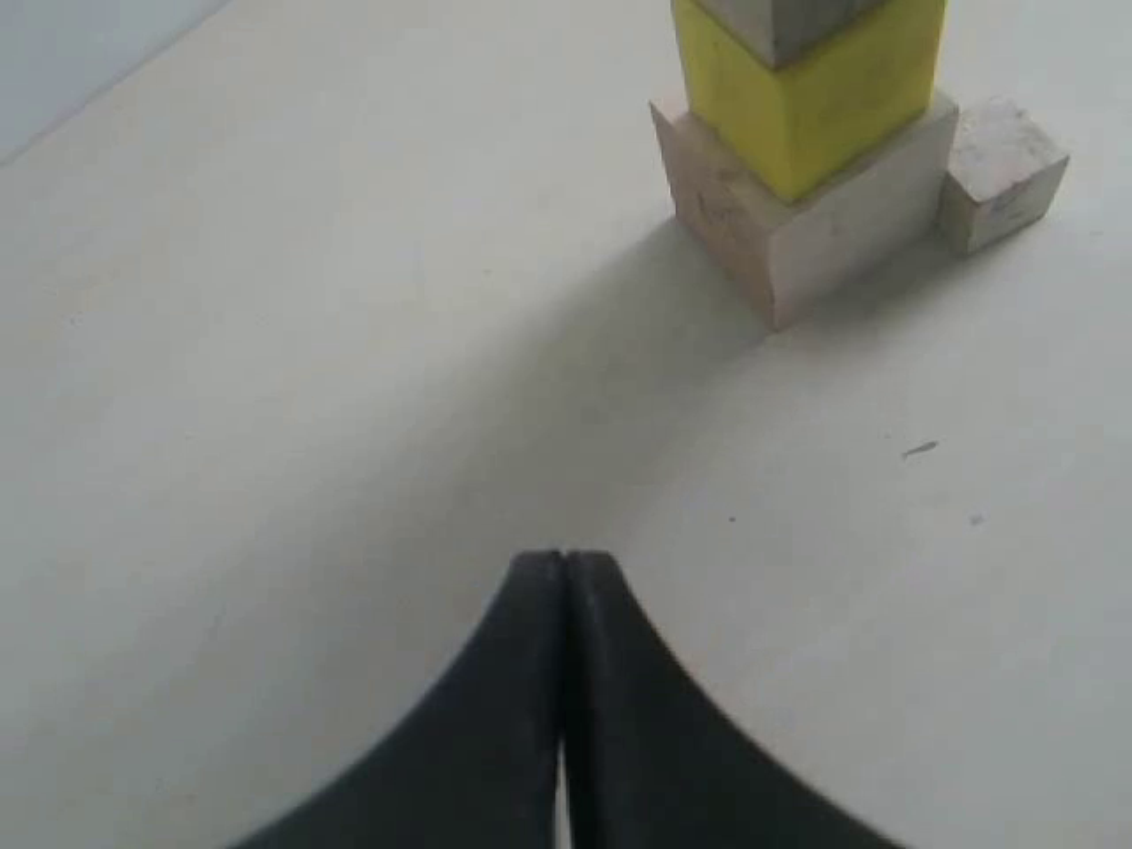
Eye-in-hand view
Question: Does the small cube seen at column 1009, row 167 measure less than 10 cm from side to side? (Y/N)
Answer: Y

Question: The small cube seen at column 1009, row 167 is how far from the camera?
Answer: Close to 334 mm.

